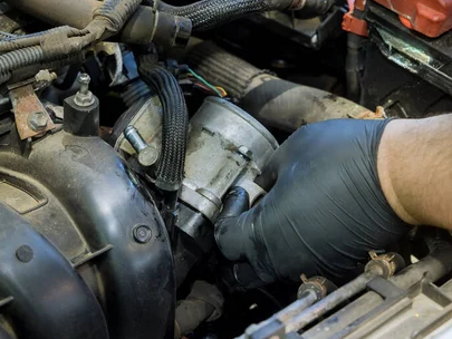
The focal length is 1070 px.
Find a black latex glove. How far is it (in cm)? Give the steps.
Position in the image: (311, 209)
Edges: (231, 278), (387, 122)
Size in the image = √((387 - 231)² + (278 - 122)²) = 221 px
Real size ≈ 14.8 cm
Distance from the camera = focal length · real size / size in the image = 1070 · 14.8 / 221 = 71.7 cm
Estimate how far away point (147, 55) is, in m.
0.808
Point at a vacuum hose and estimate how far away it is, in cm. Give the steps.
Position in the image: (269, 91)
Edges: (189, 58), (361, 114)
Size in the image = √((361 - 189)² + (114 - 58)²) = 181 px
Real size ≈ 14.7 cm
Distance from the camera = focal length · real size / size in the image = 1070 · 14.7 / 181 = 86.9 cm
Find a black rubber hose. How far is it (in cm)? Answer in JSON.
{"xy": [251, 6], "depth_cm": 79.0}
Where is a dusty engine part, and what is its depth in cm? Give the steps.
Position in the image: (207, 166)
Edges: (180, 280), (213, 97)
Size in the image = √((213 - 180)² + (280 - 97)²) = 186 px
Real size ≈ 13.7 cm
Distance from the camera = focal length · real size / size in the image = 1070 · 13.7 / 186 = 78.8 cm
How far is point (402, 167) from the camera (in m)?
0.673
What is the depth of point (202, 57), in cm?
91.3
